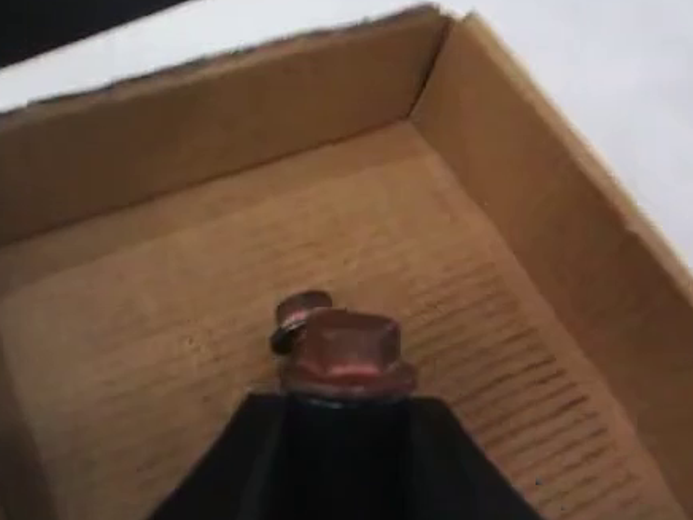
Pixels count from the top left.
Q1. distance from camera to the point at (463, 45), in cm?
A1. About 20.7 centimeters.

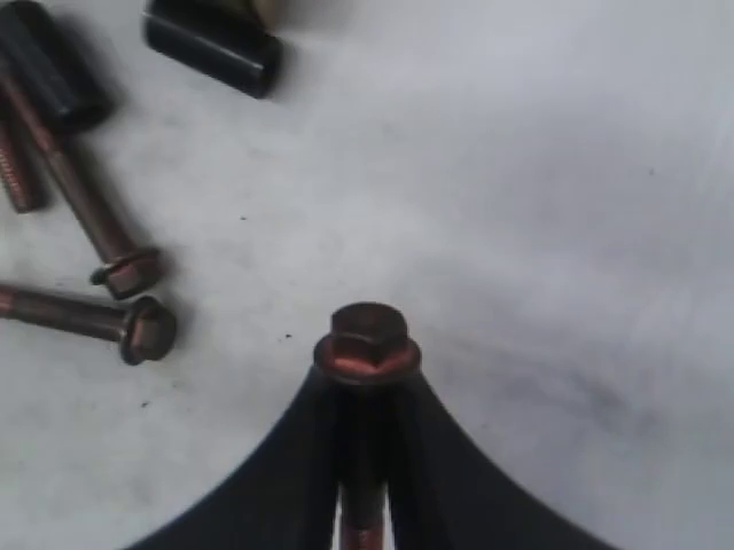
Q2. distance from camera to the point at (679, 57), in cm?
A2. About 16.9 centimeters.

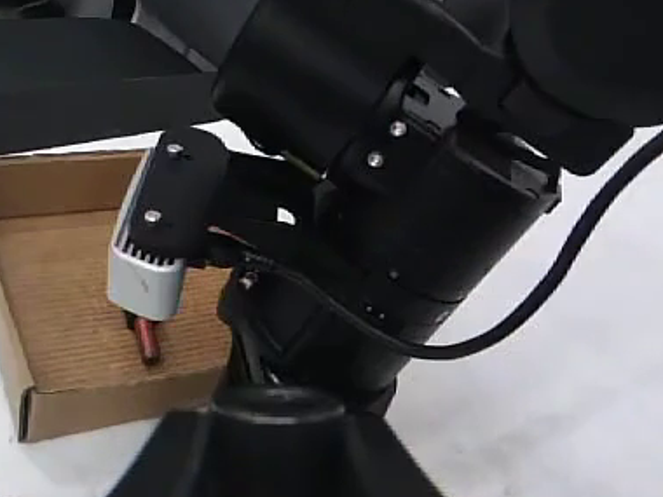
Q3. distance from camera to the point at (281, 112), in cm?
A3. About 27.5 centimeters.

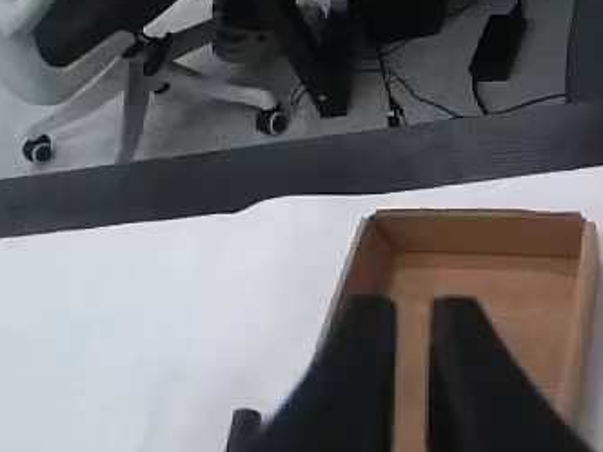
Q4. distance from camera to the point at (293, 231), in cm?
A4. About 65.2 centimeters.

